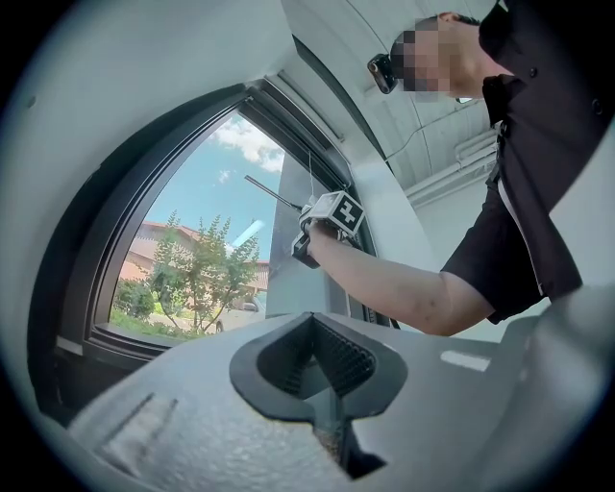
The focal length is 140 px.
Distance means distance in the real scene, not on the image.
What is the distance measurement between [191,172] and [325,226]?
37.6cm

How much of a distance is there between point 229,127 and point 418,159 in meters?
2.289

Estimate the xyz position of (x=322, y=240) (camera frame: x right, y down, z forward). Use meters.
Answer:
(0.025, -0.006, 0.286)

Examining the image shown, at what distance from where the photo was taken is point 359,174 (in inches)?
33.84

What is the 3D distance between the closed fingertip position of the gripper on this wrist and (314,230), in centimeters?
21.0

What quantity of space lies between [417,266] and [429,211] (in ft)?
6.793

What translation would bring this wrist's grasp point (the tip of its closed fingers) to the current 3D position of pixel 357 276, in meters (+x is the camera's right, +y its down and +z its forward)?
(0.072, 0.001, 0.120)

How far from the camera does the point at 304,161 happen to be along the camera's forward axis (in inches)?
26.08

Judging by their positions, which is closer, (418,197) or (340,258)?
(340,258)

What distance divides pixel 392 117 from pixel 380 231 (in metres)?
1.517

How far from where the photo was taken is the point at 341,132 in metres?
1.104

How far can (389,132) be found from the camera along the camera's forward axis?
51.19 inches

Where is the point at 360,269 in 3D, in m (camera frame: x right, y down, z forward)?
(0.085, 0.043, 0.231)

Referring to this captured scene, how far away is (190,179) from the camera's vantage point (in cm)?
29.6

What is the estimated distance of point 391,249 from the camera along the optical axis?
1.899 feet

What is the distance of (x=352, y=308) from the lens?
522 mm

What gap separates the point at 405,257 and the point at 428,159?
6.776 feet

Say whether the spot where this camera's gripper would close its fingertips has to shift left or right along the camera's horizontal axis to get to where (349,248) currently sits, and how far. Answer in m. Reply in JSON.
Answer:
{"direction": "right", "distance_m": 0.066}

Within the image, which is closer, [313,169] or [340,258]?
[340,258]

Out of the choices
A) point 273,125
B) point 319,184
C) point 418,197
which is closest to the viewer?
point 273,125

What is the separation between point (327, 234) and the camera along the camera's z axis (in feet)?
0.961

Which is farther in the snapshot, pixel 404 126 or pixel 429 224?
pixel 429 224

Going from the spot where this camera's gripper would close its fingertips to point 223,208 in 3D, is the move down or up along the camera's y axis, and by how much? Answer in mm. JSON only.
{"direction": "up", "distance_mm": 151}

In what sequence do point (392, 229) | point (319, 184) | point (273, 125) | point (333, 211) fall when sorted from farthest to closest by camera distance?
point (319, 184)
point (392, 229)
point (273, 125)
point (333, 211)

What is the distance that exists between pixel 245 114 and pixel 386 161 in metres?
1.605

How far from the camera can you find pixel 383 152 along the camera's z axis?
1.354m

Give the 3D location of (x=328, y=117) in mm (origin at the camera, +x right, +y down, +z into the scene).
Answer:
(154, -1053, 983)
